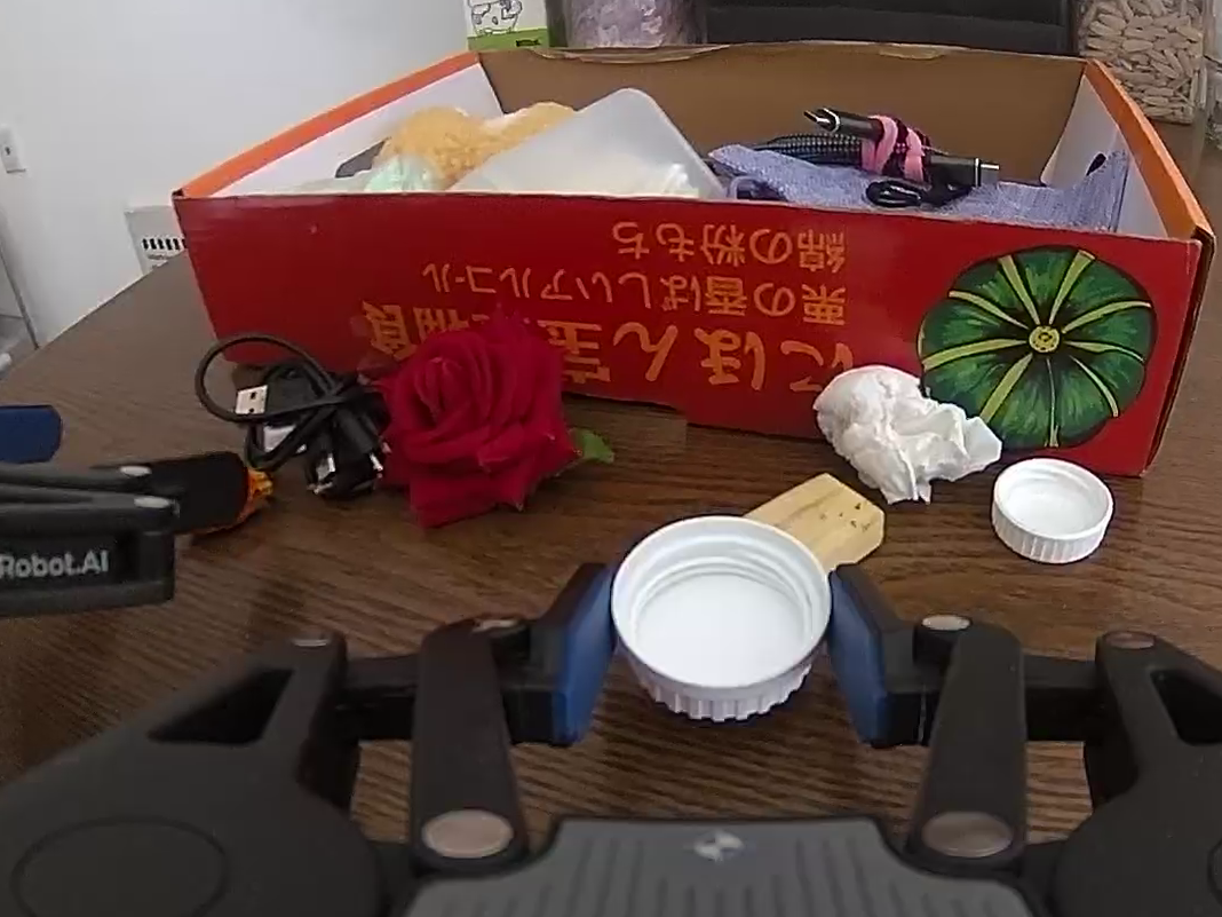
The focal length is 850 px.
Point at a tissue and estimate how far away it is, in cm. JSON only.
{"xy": [906, 442], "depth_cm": 20.4}
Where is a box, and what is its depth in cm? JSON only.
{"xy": [722, 313], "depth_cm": 22.0}
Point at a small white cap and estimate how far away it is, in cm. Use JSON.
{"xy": [1053, 508], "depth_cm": 20.0}
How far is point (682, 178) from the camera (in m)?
0.277
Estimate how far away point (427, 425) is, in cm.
21.2
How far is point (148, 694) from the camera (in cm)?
16.4
